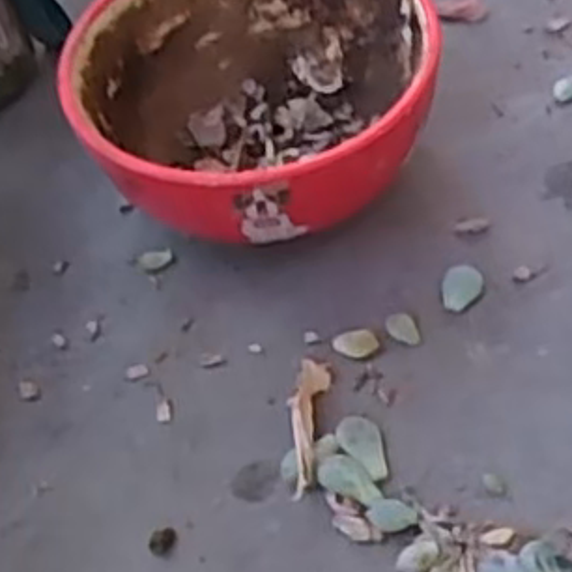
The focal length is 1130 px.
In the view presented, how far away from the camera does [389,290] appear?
0.43 metres

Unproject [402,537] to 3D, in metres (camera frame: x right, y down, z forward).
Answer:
(0.038, 0.081, 0.370)

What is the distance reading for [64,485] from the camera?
401mm

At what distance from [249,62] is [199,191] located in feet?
0.42

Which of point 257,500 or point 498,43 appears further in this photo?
point 498,43

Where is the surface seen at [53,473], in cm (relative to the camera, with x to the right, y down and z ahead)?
(-8.1, 6.5, 40.4)

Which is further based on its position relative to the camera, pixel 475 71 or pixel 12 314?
pixel 475 71

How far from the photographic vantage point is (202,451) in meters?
0.40

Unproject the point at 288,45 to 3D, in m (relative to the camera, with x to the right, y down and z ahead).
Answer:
(0.001, -0.106, 0.492)

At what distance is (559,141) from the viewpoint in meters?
0.47

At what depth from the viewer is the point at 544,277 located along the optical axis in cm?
42.7

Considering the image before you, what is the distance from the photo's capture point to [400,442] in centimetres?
39.4

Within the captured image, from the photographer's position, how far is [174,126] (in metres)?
0.48

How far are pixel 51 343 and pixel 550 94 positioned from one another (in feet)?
0.77

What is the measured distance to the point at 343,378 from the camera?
411mm

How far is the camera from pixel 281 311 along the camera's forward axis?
0.43 m

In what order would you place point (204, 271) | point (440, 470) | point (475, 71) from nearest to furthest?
1. point (440, 470)
2. point (204, 271)
3. point (475, 71)

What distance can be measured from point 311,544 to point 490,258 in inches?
5.20

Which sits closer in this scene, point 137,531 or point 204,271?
point 137,531

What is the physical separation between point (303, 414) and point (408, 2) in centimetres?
16.6

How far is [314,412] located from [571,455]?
89mm

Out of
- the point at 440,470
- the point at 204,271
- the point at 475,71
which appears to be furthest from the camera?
the point at 475,71

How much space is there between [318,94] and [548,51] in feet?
0.37
